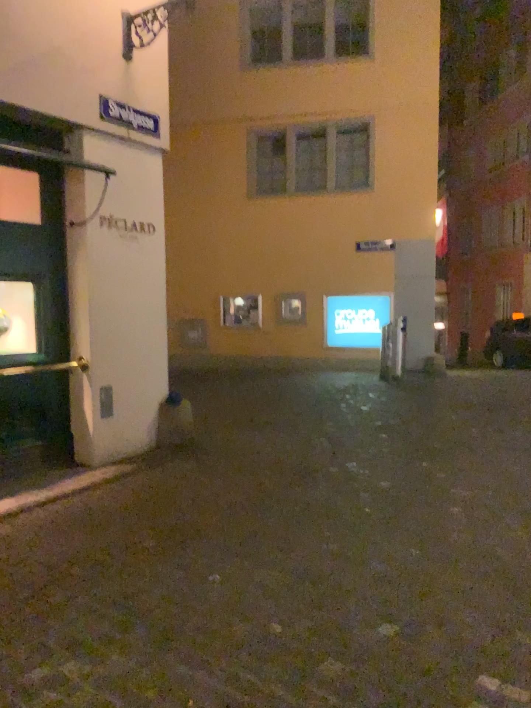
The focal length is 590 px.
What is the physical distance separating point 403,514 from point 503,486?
3.27 feet

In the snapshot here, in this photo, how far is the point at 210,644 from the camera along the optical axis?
2.55 m

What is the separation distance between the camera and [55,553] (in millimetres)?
3545

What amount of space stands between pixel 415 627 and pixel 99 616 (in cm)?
148

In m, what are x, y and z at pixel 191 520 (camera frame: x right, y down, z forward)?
(-0.50, 1.19, 4.04)

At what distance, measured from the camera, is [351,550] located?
136 inches

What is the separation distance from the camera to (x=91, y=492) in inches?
181

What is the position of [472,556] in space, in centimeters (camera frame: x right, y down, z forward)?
(117, 118, 333)

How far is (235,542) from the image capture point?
365cm

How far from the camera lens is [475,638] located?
99.8 inches

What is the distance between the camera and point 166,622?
2.75 meters

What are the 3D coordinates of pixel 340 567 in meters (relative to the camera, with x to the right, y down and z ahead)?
(0.42, 1.22, 3.26)

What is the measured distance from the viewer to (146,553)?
352cm

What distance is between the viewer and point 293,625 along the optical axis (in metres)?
2.68
